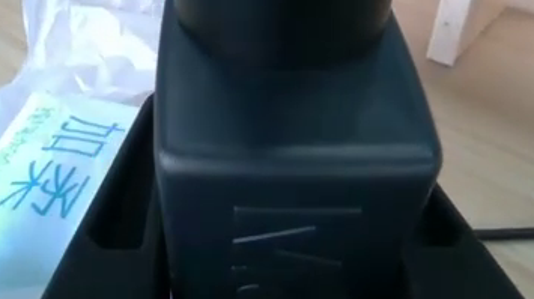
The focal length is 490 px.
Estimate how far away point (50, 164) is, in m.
0.154
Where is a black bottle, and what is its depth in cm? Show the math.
Location: (300, 151)
Edge pixels: (155, 108), (427, 108)
Apparent size = 427 − 155 = 272 px
Real size ≈ 3.8 cm
Distance = focal length × real size / apparent size = 490 × 3.8 / 272 = 6.8 cm
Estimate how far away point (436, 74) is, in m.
0.340
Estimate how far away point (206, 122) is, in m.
0.065
